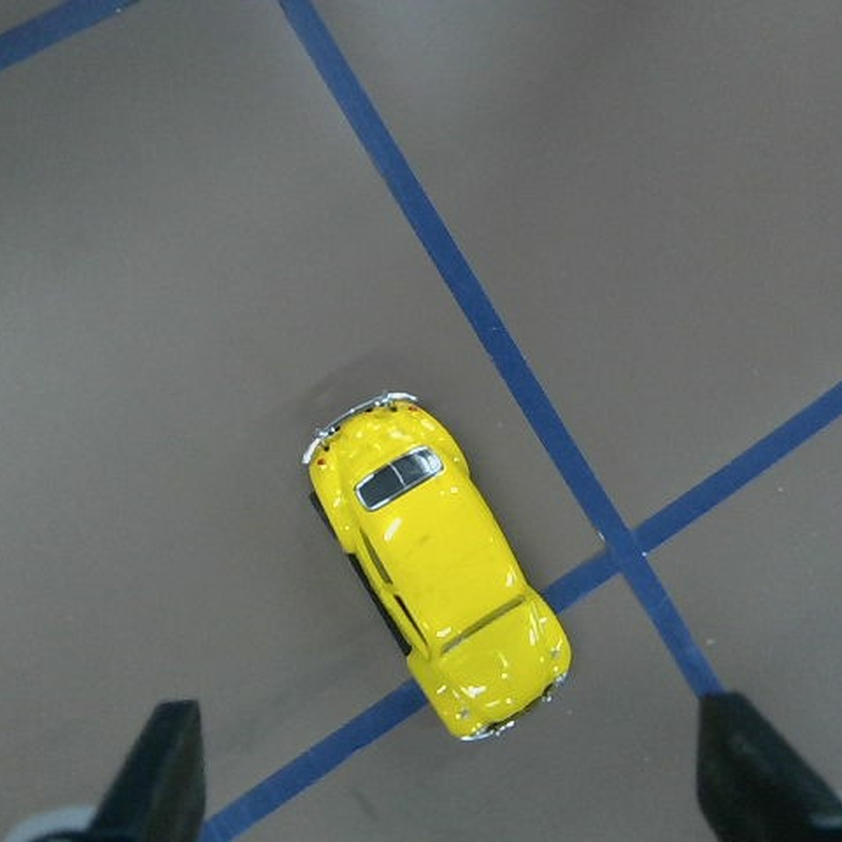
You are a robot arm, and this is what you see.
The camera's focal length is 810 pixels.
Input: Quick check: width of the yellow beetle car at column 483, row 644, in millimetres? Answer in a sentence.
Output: Measured across, the yellow beetle car at column 483, row 644 comes to 44 millimetres.
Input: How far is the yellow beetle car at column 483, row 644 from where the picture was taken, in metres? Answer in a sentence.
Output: The camera sees the yellow beetle car at column 483, row 644 at a depth of 0.241 metres.
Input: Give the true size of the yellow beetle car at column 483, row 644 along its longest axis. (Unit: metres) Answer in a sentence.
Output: At its longest, the yellow beetle car at column 483, row 644 measures roughly 0.107 metres.
